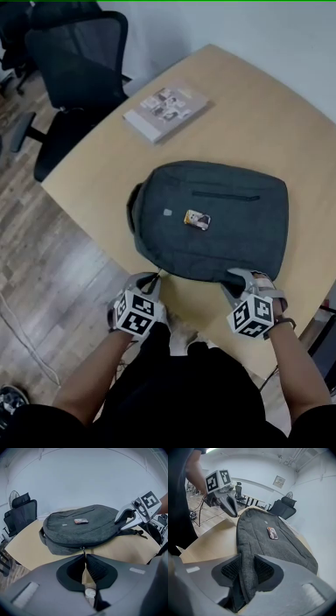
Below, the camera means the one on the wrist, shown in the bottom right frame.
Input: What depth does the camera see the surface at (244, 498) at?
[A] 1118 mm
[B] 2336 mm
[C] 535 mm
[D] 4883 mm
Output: [B]
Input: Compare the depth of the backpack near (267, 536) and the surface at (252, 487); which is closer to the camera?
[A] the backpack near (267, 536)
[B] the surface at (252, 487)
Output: [A]
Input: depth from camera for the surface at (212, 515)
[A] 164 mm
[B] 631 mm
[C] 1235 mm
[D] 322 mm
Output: [C]
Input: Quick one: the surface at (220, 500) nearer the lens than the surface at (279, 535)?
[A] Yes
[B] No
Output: [A]
